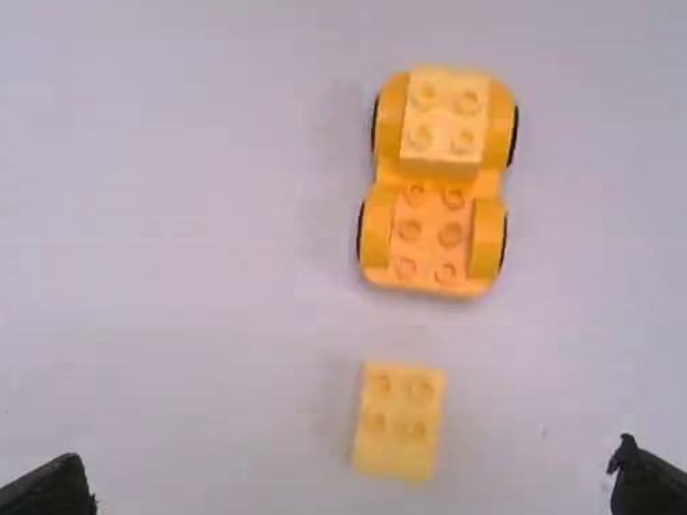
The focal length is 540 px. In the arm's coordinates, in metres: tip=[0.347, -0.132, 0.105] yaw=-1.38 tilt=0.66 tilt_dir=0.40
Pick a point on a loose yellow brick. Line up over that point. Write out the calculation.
Loose yellow brick: at (396, 422)
Spot straight below the gripper: (401, 431)
Gap right in the image ≈ -0.002 m
Gap up in the image ≈ 0.004 m
Image right, in the arm's axes = (cos(yaw), sin(yaw)) = (cos(-1.38), sin(-1.38)) = (0.190, -0.982)
Image up, in the arm's axes = (-sin(yaw), cos(yaw)) = (0.982, 0.190)
Move = gap right × image right + gap up × image up = -0.002 × (0.190, -0.982) + 0.004 × (0.982, 0.190) = (0.004, 0.003) m
Target = tip + move = (0.347, -0.132) + (0.004, 0.003) = (0.351, -0.129) m
Length of the move = √(0.004² + 0.003²) = 0.005 m
Lined up already (within 0.02 m)? 0.005 < 0.02, so yes
